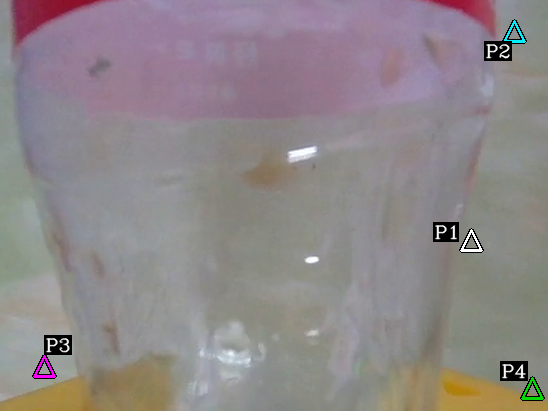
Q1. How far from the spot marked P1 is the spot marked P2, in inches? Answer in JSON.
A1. {"estimate_in": 4.4}

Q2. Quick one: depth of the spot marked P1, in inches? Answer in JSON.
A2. {"estimate_in": 9.2}

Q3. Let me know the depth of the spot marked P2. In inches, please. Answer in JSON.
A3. {"estimate_in": 9.9}

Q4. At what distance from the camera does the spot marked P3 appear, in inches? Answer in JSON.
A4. {"estimate_in": 8.3}

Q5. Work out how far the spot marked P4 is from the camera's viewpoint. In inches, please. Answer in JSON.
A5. {"estimate_in": 9.0}

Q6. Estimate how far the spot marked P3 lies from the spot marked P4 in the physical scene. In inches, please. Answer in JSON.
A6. {"estimate_in": 8.6}

